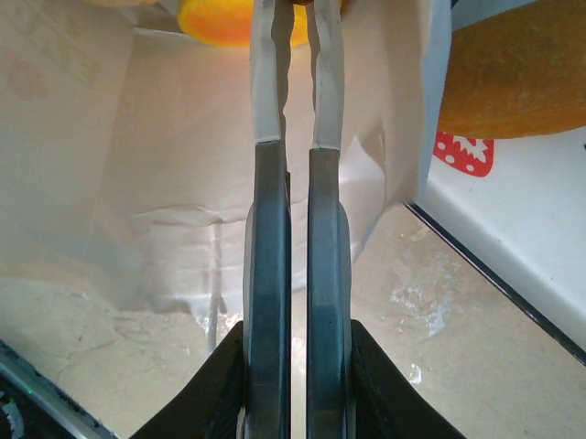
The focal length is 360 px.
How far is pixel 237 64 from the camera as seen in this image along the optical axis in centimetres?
27.7

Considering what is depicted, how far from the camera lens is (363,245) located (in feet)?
0.854

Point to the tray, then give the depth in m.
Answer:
(513, 210), 0.233 m

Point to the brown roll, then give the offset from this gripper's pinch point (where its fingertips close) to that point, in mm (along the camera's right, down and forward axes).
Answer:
(513,74), offset (109, -104, 83)

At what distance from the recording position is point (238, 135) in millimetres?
282

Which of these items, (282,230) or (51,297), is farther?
(51,297)

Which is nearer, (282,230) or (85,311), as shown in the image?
(282,230)

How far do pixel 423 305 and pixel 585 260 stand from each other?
0.104 meters

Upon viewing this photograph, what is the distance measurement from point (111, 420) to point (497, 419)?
0.329 metres

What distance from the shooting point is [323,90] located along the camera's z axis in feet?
0.286

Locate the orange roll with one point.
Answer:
[221,18]

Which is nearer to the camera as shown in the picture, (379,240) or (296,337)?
(296,337)

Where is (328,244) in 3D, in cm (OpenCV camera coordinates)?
(0.8, 0.6, 7.8)

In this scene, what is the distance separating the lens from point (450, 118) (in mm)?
195

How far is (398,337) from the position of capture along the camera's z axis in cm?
26.1

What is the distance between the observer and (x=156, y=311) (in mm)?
313

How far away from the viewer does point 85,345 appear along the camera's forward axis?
0.336 metres

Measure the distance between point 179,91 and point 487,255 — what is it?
263mm

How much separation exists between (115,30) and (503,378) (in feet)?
1.285

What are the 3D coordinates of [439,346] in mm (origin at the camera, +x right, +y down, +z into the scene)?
(105, 92, 254)
